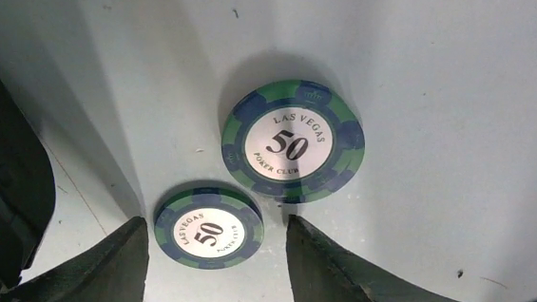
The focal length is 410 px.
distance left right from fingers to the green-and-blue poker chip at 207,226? left by 3 mm
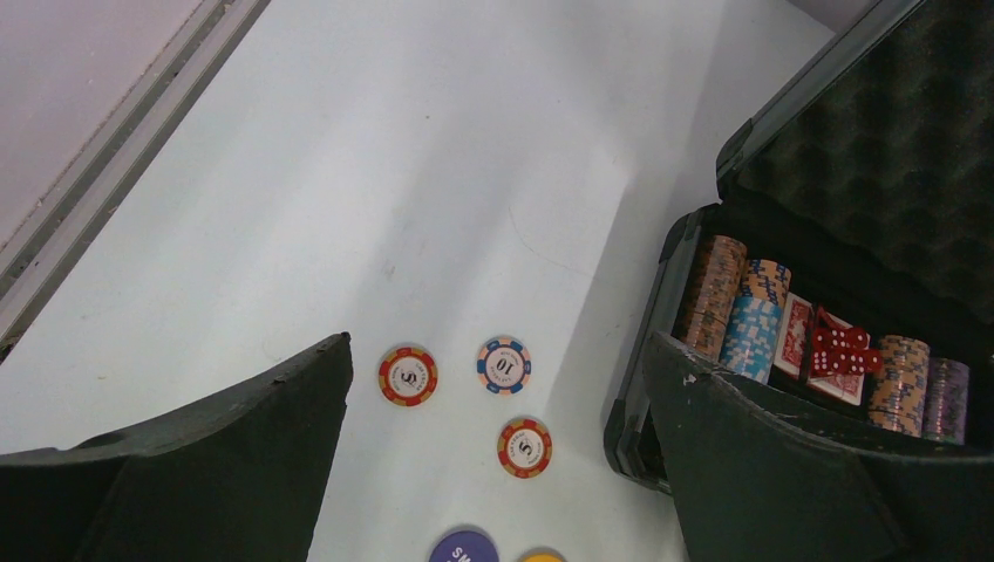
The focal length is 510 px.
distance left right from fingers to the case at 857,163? right by 252 mm
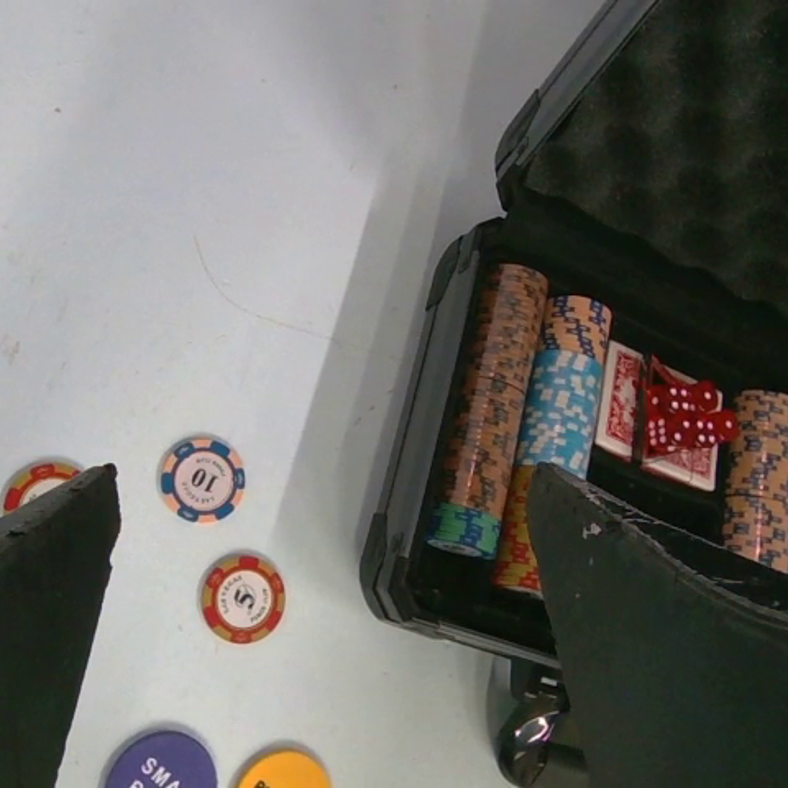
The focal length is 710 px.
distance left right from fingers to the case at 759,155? right by 216 mm
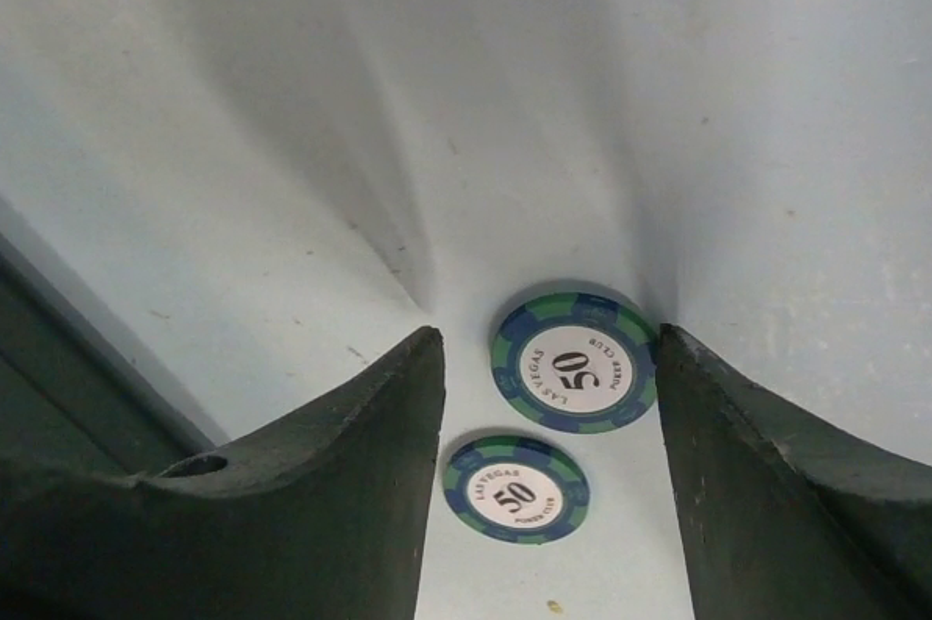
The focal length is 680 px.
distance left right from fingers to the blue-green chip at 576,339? right by 6 mm
